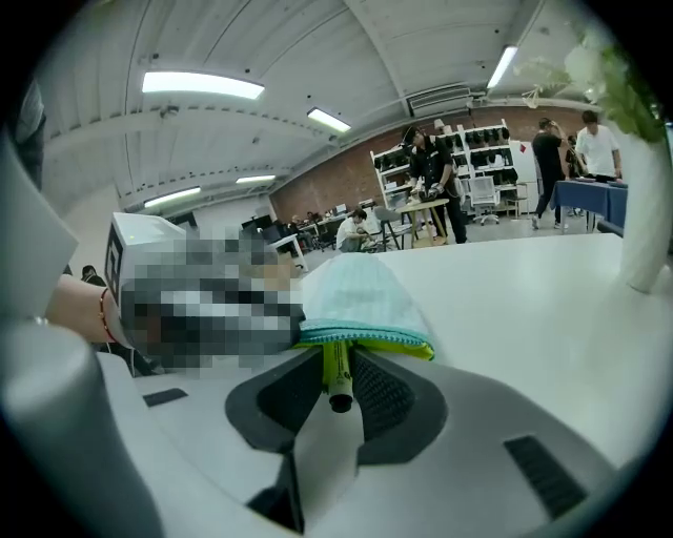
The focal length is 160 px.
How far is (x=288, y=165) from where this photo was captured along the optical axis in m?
4.53

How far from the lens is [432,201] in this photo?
1571 millimetres

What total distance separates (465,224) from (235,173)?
5549 mm

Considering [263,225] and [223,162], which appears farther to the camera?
[263,225]

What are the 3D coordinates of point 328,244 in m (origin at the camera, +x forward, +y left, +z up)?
(4.489, 0.269, 0.704)

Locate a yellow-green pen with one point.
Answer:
(332,371)

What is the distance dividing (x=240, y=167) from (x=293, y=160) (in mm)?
1675

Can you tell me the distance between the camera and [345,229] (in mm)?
2640

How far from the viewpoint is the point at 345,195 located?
14.537ft

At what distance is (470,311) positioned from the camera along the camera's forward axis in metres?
0.15

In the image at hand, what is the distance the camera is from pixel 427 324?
16.1 cm

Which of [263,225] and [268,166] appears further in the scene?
[263,225]

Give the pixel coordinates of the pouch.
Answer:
(358,298)

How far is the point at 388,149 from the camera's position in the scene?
3.32 m

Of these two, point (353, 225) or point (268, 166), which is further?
point (268, 166)

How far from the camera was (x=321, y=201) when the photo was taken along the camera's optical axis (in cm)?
487.8

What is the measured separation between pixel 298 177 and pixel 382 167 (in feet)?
9.82

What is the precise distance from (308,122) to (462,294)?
3.89 metres

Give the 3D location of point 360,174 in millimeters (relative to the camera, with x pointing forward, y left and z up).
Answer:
(3962, -601, 2570)
